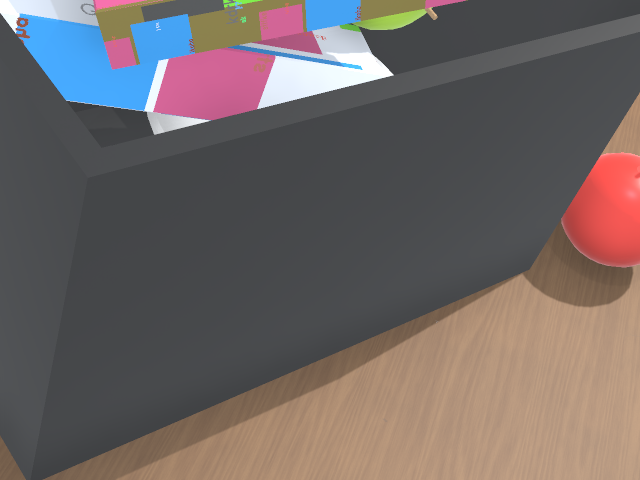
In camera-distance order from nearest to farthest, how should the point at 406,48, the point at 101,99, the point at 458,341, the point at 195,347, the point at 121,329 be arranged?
the point at 121,329 → the point at 195,347 → the point at 101,99 → the point at 458,341 → the point at 406,48

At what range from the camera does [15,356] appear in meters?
0.41

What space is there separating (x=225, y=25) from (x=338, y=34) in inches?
3.43

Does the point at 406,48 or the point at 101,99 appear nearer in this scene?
the point at 101,99

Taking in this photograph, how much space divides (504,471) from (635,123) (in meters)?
0.33

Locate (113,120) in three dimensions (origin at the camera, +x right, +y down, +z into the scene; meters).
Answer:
(-0.111, -0.064, 0.592)

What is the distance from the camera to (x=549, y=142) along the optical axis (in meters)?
0.50

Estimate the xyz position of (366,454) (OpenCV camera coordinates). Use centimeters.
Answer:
(2.1, 9.6, 49.2)

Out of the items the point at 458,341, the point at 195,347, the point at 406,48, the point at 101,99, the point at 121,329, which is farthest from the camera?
the point at 406,48

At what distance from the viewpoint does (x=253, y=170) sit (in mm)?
369

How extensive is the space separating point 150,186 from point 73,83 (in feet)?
0.47

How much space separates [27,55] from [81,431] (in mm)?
155

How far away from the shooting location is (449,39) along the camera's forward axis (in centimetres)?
59.5

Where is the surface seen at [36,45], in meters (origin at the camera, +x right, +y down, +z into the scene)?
(-0.115, -0.079, 0.448)

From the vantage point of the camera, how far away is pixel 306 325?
484mm

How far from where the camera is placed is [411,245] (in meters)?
0.49

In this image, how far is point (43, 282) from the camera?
0.37 m

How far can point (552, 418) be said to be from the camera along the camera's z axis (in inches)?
21.19

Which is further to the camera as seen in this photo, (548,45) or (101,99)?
(101,99)

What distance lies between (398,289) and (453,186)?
6.8 centimetres

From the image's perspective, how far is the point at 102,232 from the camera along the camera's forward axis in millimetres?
343

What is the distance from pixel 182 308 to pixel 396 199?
0.331ft

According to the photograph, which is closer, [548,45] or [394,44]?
[548,45]
